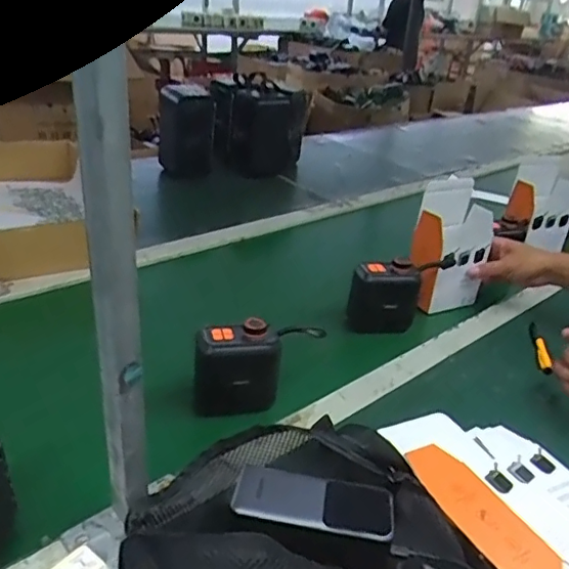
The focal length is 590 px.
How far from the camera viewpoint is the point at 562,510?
0.53m

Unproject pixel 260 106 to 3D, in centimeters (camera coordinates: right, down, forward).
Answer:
(-5.2, -38.2, 128.0)

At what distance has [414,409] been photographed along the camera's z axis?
2.310 ft

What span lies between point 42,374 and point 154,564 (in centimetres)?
45.9

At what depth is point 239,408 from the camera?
2.121 ft

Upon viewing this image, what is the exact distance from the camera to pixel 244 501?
47.3 cm

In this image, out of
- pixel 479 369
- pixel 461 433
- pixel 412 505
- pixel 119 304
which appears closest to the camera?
pixel 119 304

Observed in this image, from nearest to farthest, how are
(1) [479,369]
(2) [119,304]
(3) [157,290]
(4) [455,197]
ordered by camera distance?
(2) [119,304], (1) [479,369], (4) [455,197], (3) [157,290]

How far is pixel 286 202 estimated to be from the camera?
4.254ft

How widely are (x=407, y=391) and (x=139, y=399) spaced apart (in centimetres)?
38.4

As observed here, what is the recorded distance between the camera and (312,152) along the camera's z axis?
1536 mm

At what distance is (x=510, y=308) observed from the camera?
0.92 metres

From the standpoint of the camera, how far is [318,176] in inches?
54.59

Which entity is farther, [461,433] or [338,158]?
[338,158]

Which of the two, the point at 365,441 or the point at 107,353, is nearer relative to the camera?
the point at 107,353

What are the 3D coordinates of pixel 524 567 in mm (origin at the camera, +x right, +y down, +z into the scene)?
(193, 227, 477)

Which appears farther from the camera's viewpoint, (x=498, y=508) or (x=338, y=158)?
(x=338, y=158)

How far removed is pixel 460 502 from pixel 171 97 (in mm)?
970

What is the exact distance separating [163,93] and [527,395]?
911mm

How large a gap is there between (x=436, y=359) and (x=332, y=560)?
0.37 meters

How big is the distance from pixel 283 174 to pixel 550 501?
3.247ft

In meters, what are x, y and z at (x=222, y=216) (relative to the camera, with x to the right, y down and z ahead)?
(-0.132, -0.145, 1.270)

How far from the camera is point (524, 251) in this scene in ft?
2.71
